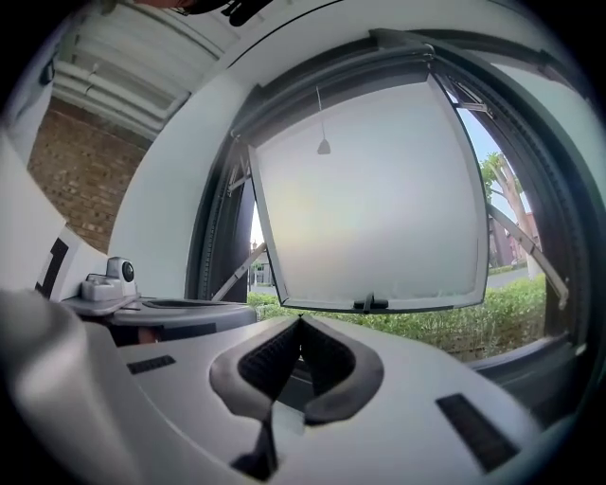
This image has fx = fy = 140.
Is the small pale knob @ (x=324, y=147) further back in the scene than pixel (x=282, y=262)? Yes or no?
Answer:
no
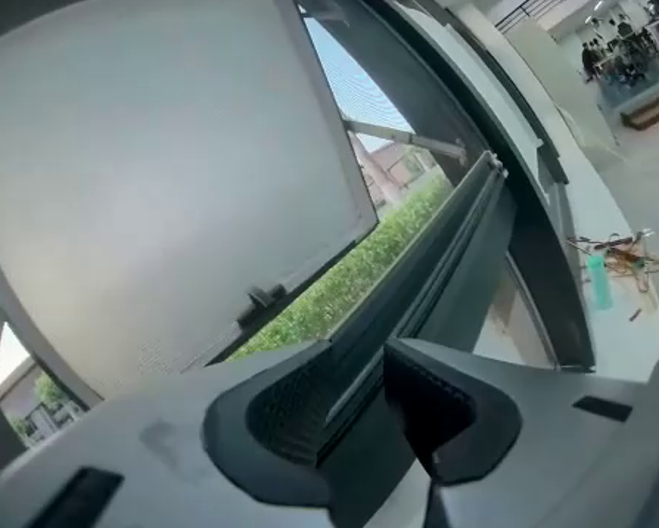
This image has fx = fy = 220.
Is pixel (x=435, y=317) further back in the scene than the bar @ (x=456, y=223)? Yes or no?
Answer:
no
